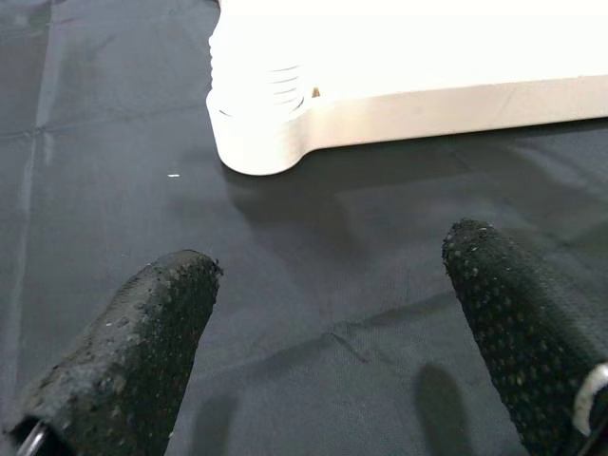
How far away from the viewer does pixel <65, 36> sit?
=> 37.9 centimetres.
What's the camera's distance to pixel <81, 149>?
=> 26.5 centimetres.
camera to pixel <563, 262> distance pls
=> 21.1 centimetres.
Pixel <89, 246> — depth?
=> 21.4 centimetres.
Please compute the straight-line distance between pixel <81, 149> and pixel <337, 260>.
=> 19.5 centimetres.
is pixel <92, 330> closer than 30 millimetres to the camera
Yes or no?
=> No.
